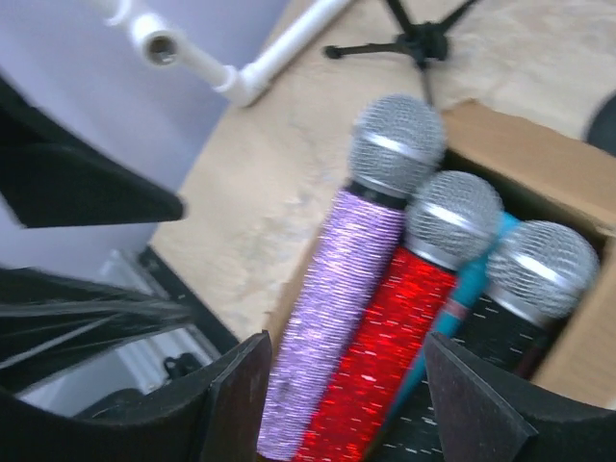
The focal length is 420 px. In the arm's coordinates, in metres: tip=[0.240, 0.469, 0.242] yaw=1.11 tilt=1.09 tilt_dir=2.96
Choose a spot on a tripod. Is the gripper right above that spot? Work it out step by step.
Tripod: pixel (422, 42)
Going straight down, the gripper lands at: (479, 349)
Offset right in the image ≈ -0.014 m
Offset up in the image ≈ 0.262 m
Image right, in the arm's axes = (cos(yaw), sin(yaw)) = (cos(1.11), sin(1.11)) = (0.445, 0.896)
Image up, in the arm's axes = (-sin(yaw), cos(yaw)) = (-0.896, 0.445)
Move = offset right × image right + offset up × image up = -0.014 × (0.445, 0.896) + 0.262 × (-0.896, 0.445) = (-0.241, 0.104) m
Goal = tip + move = (0.240, 0.469) + (-0.241, 0.104) = (-0.001, 0.573) m
Distance to move = √((-0.241)² + 0.104²) = 0.262 m
Lined up (within 0.02 m)? 0.262 ≥ 0.02, so no
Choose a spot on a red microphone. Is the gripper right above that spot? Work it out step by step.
Red microphone: pixel (455, 207)
Going straight down, the gripper lands at: (479, 349)
Offset right in the image ≈ 0.025 m (measured in the arm's xy plane; from this camera angle, the point appears left of the landing spot)
Offset up in the image ≈ 0.069 m
Image right, in the arm's axes = (cos(yaw), sin(yaw)) = (cos(1.11), sin(1.11)) = (0.445, 0.896)
Image up, in the arm's axes = (-sin(yaw), cos(yaw)) = (-0.896, 0.445)
Move = offset right × image right + offset up × image up = 0.025 × (0.445, 0.896) + 0.069 × (-0.896, 0.445) = (-0.051, 0.053) m
Goal = tip + move = (0.240, 0.469) + (-0.051, 0.053) = (0.189, 0.522) m
Distance to move = √((-0.051)² + 0.053²) = 0.074 m
Lined up (within 0.02 m)? 0.074 ≥ 0.02, so no
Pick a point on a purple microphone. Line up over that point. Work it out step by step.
Purple microphone: pixel (398, 137)
Going straight down, the gripper lands at: (479, 349)
Offset right in the image ≈ 0.005 m (measured in the arm's xy plane; from this camera angle, the point appears left of the landing spot)
Offset up in the image ≈ 0.103 m
Image right, in the arm's axes = (cos(yaw), sin(yaw)) = (cos(1.11), sin(1.11)) = (0.445, 0.896)
Image up, in the arm's axes = (-sin(yaw), cos(yaw)) = (-0.896, 0.445)
Move = offset right × image right + offset up × image up = 0.005 × (0.445, 0.896) + 0.103 × (-0.896, 0.445) = (-0.090, 0.050) m
Goal = tip + move = (0.240, 0.469) + (-0.090, 0.050) = (0.150, 0.519) m
Distance to move = √((-0.090)² + 0.050²) = 0.103 m
Lined up before the move (within 0.02 m)? 0.103 ≥ 0.02, so no
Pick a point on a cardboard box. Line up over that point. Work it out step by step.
Cardboard box: pixel (566, 185)
Going straight down, the gripper lands at: (479, 349)
Offset right in the image ≈ 0.078 m
Offset up in the image ≈ 0.077 m
Image right, in the arm's axes = (cos(yaw), sin(yaw)) = (cos(1.11), sin(1.11)) = (0.445, 0.896)
Image up, in the arm's axes = (-sin(yaw), cos(yaw)) = (-0.896, 0.445)
Move = offset right × image right + offset up × image up = 0.078 × (0.445, 0.896) + 0.077 × (-0.896, 0.445) = (-0.034, 0.104) m
Goal = tip + move = (0.240, 0.469) + (-0.034, 0.104) = (0.206, 0.573) m
Distance to move = √((-0.034)² + 0.104²) = 0.109 m
Lined up before the move (within 0.02 m)? 0.109 ≥ 0.02, so no
